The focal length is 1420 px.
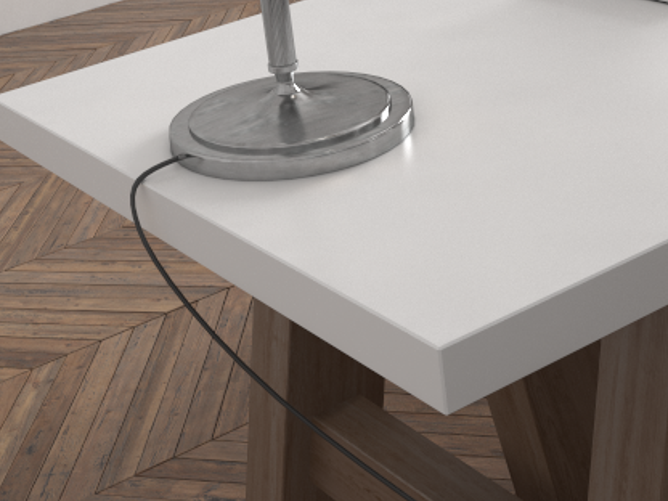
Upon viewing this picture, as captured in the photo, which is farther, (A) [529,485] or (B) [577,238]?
(A) [529,485]

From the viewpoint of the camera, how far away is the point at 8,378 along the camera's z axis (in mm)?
2678

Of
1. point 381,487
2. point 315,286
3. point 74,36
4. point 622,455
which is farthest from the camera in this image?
point 74,36

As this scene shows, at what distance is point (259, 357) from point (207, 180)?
0.63 metres

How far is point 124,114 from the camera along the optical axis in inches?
66.0

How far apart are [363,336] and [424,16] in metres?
0.79

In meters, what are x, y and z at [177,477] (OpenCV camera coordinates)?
(-0.25, 0.36, 2.34)

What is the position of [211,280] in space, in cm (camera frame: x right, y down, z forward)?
(-25, 6, 295)

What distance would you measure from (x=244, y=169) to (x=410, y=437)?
652 mm

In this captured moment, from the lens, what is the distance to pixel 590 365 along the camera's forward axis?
187 cm

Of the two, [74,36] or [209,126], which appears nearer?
[209,126]

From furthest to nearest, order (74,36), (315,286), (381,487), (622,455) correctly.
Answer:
1. (74,36)
2. (381,487)
3. (622,455)
4. (315,286)

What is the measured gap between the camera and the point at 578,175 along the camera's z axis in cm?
137

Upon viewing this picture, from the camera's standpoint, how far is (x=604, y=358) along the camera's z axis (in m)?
1.50

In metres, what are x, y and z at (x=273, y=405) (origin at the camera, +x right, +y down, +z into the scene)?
(-0.09, 0.21, 2.04)

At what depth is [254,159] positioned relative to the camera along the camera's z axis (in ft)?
4.72

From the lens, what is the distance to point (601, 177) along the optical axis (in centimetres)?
137

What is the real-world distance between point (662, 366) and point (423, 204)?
0.95 ft

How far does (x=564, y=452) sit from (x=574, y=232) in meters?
0.68

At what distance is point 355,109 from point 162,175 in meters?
0.22

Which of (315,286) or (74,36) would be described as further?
(74,36)

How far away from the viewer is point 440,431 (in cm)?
238

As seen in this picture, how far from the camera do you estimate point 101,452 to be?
2426 mm
